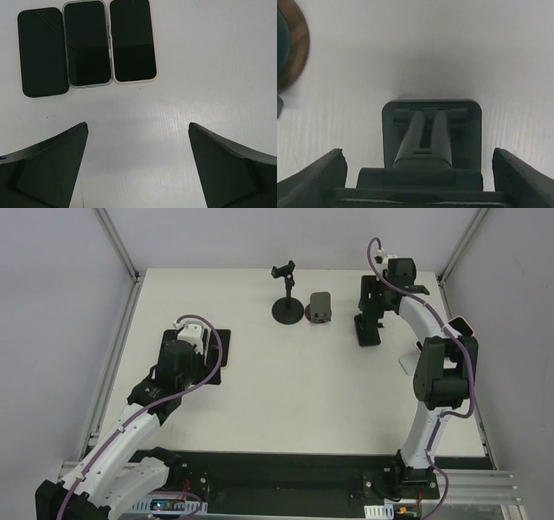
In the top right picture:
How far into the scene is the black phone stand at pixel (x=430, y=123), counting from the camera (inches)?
It's about 7.7 inches away.
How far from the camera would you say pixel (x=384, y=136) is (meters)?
0.235 meters or so.
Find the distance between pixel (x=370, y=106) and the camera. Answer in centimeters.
Pixel (x=370, y=106) sits about 25.6 centimeters away.
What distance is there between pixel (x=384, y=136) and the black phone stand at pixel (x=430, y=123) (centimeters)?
5.3 centimeters
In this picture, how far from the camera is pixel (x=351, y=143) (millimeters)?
Depth: 259 millimeters.
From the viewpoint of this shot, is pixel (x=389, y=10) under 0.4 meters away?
Yes
